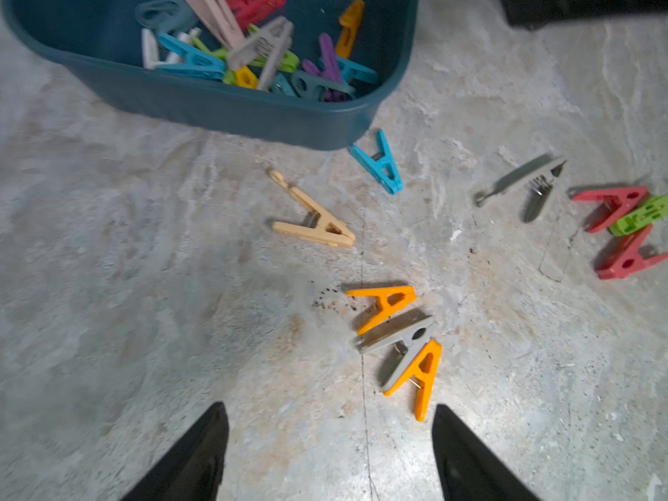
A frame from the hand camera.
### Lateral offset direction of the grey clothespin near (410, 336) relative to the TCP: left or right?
Right!

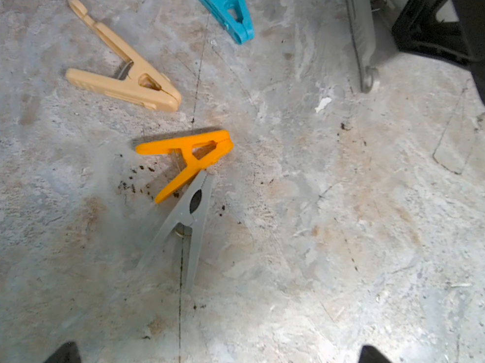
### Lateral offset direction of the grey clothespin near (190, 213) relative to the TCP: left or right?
Left!

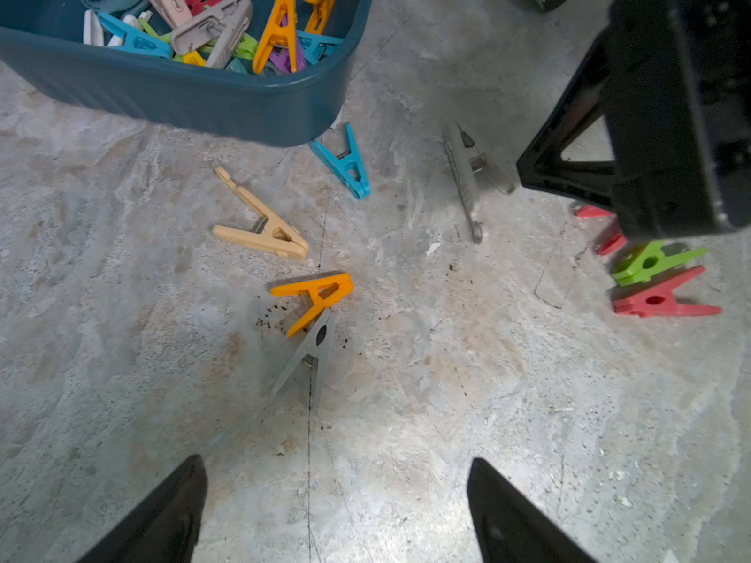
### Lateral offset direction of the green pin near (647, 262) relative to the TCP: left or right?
Right!

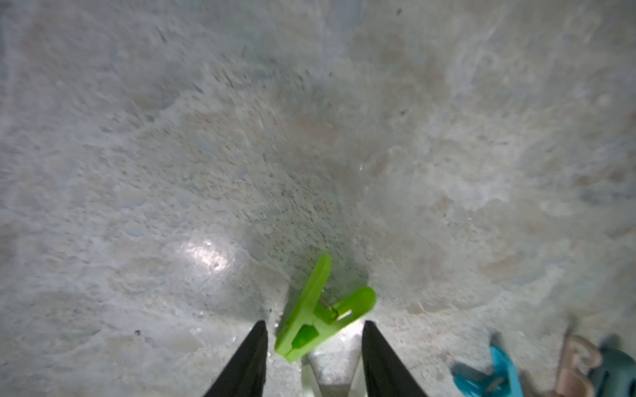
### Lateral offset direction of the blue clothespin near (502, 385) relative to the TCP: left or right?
Right!

